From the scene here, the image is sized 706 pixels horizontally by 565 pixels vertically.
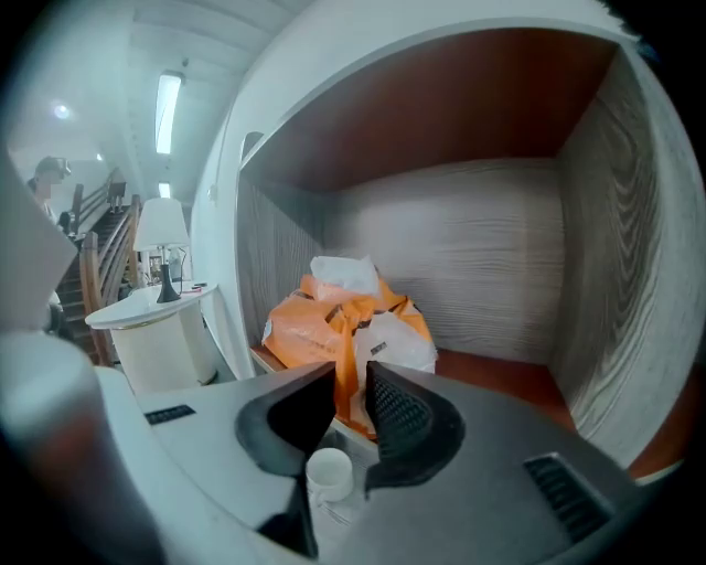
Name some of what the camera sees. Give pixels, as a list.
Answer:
- white cup [328,472]

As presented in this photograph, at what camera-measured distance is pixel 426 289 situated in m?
0.175

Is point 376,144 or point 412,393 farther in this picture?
point 376,144

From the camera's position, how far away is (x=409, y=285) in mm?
186

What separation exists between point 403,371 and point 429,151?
186mm

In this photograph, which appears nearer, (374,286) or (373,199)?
(374,286)

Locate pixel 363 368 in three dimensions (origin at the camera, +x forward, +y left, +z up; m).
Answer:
(0.100, -0.007, -0.056)

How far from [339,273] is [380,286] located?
1.23 inches

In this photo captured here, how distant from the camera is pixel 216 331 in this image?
1.264m

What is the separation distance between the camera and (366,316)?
11.0 cm

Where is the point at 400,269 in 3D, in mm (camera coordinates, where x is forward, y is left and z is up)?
(190, -56, 13)

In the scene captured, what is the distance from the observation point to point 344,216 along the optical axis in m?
0.231

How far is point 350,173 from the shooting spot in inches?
7.25

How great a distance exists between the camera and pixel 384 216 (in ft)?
0.641

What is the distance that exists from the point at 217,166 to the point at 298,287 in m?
1.458

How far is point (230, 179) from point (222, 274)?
511 mm

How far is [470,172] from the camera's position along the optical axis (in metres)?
0.130

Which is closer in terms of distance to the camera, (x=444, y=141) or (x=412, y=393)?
(x=412, y=393)
